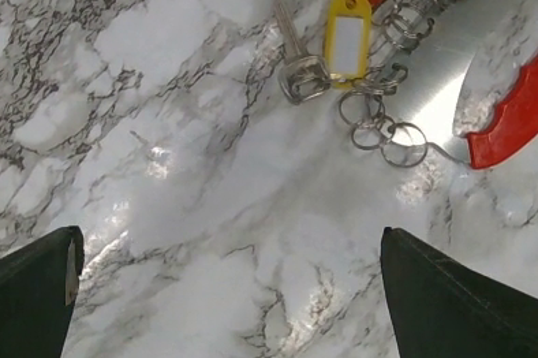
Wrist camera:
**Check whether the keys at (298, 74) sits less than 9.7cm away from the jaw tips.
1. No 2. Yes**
1

